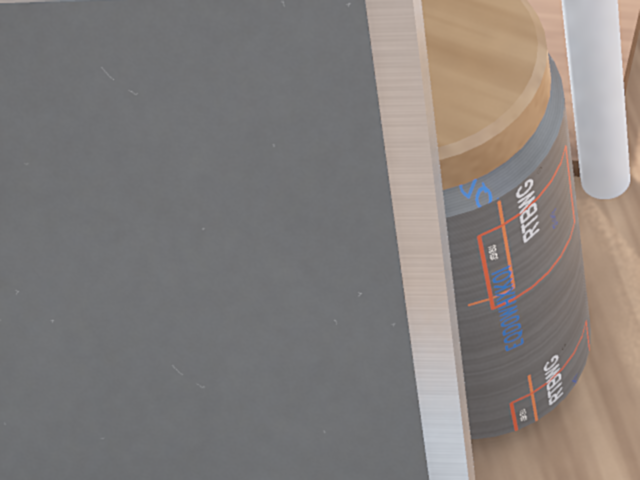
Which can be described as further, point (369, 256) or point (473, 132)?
point (473, 132)

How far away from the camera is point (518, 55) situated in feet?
1.329

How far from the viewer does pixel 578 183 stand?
1.783ft

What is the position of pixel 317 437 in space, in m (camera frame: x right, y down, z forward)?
(-0.001, 0.045, 0.397)

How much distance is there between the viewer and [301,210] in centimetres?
35.9

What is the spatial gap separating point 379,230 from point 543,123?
2.87 inches

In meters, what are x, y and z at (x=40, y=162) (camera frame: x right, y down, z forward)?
(-0.058, -0.016, 0.364)

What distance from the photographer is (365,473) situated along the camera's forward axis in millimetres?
401

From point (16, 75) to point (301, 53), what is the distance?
0.059m

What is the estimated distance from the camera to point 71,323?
389mm

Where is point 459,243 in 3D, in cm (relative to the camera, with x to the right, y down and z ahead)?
(3.3, 0.1, 41.6)

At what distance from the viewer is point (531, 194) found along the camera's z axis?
0.415m

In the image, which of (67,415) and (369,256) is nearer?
(369,256)

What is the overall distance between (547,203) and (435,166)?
0.080m

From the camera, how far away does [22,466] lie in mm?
420

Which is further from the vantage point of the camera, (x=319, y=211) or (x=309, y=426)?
(x=309, y=426)

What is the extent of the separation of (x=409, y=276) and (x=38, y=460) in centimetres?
11.0

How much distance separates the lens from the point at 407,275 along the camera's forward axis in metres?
0.365

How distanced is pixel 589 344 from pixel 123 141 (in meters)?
0.191

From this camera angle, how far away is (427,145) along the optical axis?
1.130ft

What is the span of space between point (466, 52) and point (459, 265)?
0.052m
